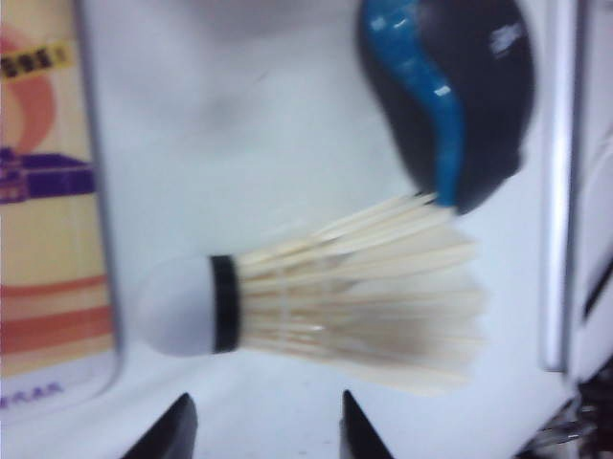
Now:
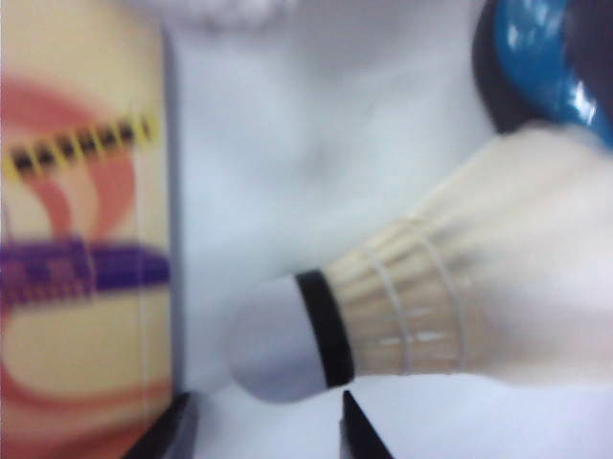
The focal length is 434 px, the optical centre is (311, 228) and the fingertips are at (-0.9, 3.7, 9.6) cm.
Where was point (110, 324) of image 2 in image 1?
[42, 227]
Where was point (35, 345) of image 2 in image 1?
out of view
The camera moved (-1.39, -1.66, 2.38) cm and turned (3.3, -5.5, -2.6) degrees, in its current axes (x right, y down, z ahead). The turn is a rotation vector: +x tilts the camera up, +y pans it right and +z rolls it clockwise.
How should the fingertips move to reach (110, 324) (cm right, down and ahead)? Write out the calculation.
In image 1: (42, 227)
Lens distortion: small
Corrected for the turn = (42, 227) rotated by (-3.3, 5.5, 2.6) degrees = (96, 241)
Parallax in y = 241 − 324 = -83 px
Pixels from centre = 241 − 228 = 13 px
Depth = (focal length × move down − pixels from centre × move ahead) / parallax = (434 × (-1.66) − 13 × 2.38) / (-83) = (-720.44 − 30.94) / (-83) = -751.38 / (-83) = 9.1 cm
Right of the camera = (x − centre x) × depth / focal length = (110 − 311) × 9.1 / 434 = -4.2 cm
Down from the camera = (y − centre y) × depth / focal length = (324 − 228) × 9.1 / 434 = 2.0 cm
Offset = (right, down, depth) − fingertips = (-4.2, 2.0, 9.1) − (-0.9, 3.7, 9.6) = (-3.3, -1.7, -0.5) cm
Between the fingers? maybe
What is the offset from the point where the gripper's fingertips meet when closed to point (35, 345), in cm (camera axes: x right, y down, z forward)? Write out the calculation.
In image 1: out of view, so can't triangulate
Estimated depth ≈ 8.3 cm
Right of the camera = (x − centre x) × depth / focal length = (35 − 311) × 8.3 / 434 = -5.3 cm
Down from the camera = (y − centre y) × depth / focal length = (345 − 228) × 8.3 / 434 = 2.2 cm
Offset = (right, down, depth) − fingertips = (-5.3, 2.2, 8.3) − (-0.9, 3.7, 9.6) = (-4.4, -1.5, -1.3) cm
Between the fingers? no
